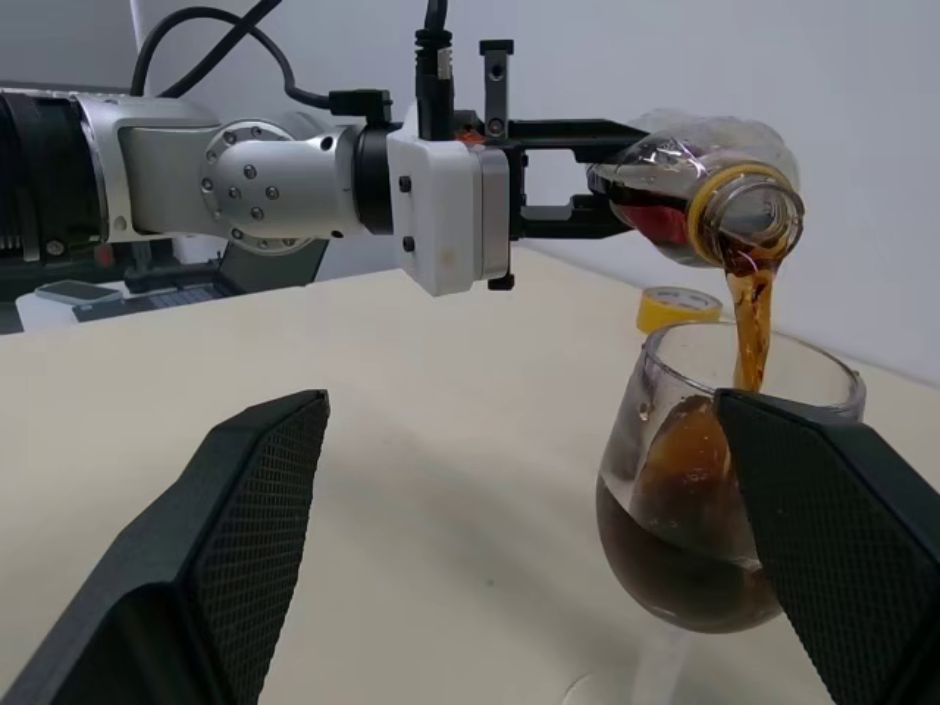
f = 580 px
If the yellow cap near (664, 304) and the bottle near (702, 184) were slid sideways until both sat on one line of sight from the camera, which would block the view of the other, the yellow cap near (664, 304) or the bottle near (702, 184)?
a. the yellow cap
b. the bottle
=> b. the bottle
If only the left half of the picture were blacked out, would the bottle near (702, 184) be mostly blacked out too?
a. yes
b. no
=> b. no
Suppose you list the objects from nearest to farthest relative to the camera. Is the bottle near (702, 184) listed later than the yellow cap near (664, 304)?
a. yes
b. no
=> b. no
